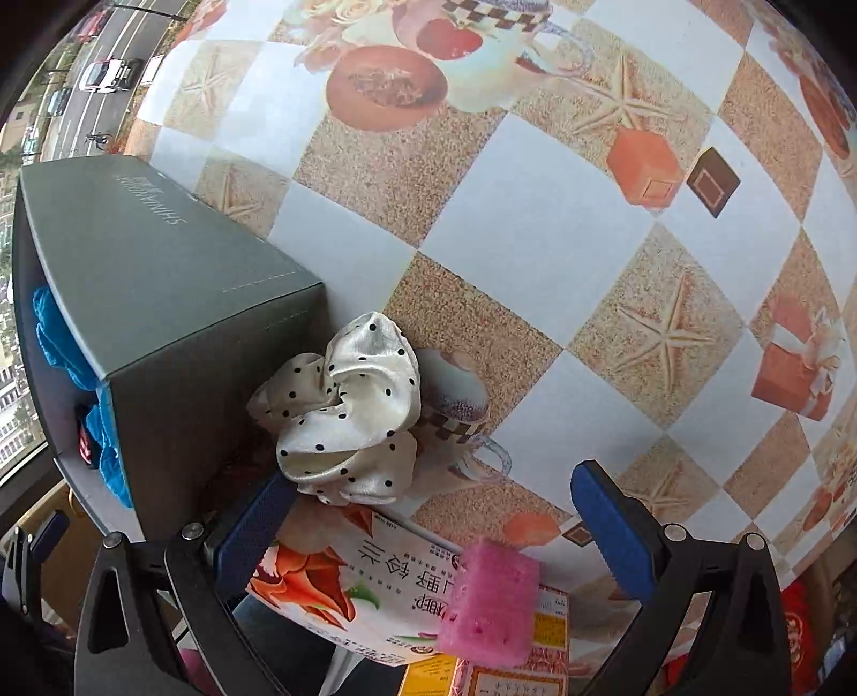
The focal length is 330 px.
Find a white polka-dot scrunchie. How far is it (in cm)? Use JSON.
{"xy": [348, 412], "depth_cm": 10.6}
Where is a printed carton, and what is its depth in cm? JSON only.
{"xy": [343, 583], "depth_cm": 12.7}
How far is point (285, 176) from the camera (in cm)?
11.6
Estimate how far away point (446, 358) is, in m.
0.13
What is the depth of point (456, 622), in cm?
12.0
